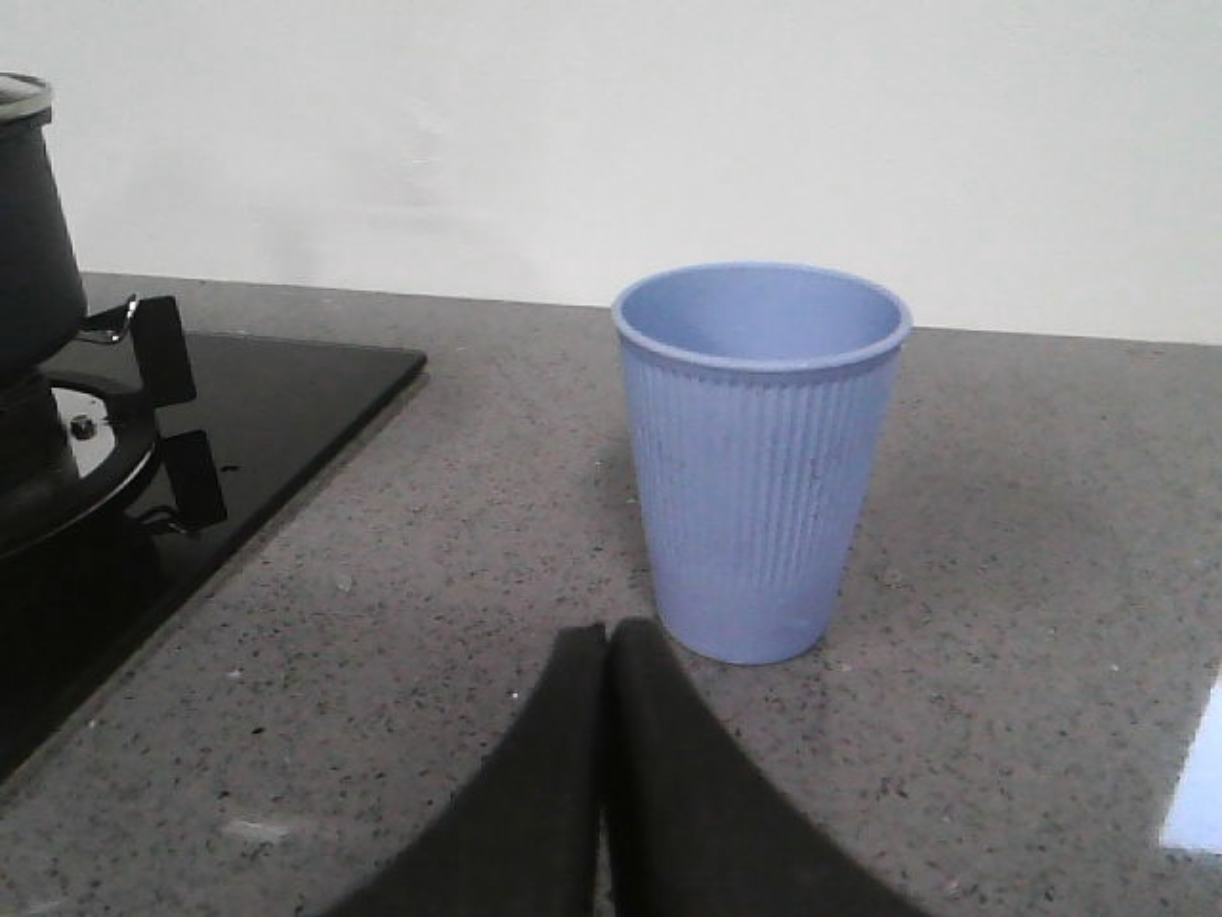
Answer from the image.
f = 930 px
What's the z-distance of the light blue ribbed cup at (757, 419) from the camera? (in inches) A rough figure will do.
9 in
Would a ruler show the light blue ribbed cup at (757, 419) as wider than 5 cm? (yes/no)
Yes
